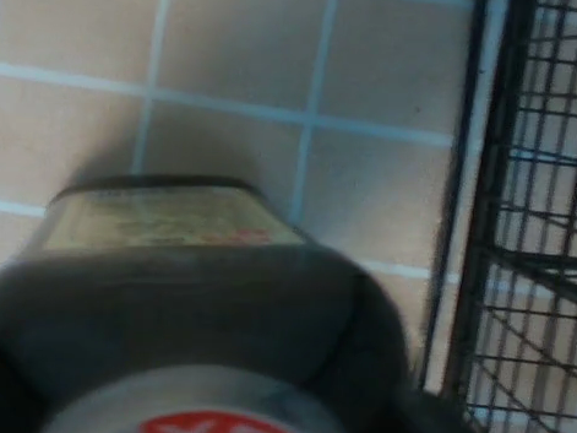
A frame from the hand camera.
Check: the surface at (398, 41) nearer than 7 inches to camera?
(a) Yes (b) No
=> b
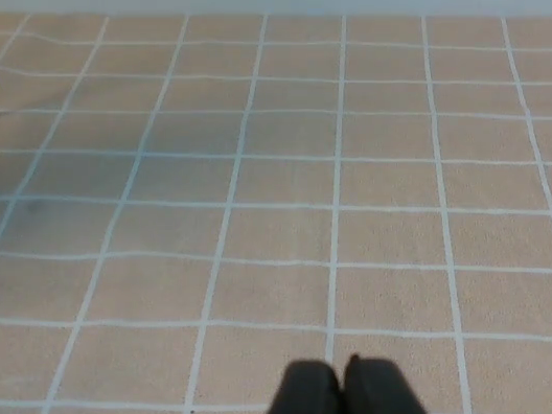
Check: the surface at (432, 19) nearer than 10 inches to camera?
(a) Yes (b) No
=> b
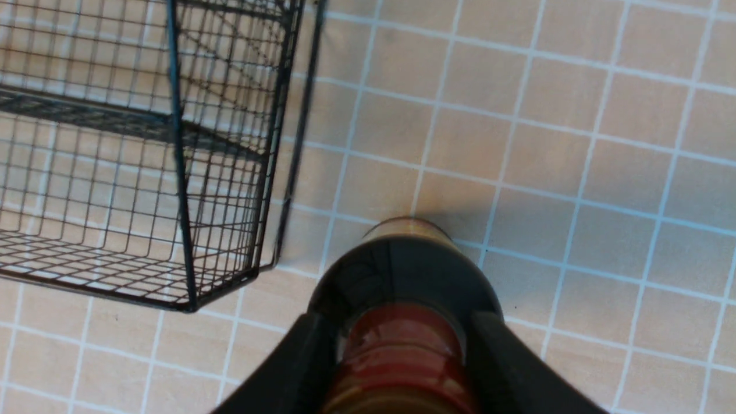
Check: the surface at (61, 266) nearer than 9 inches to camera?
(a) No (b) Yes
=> a
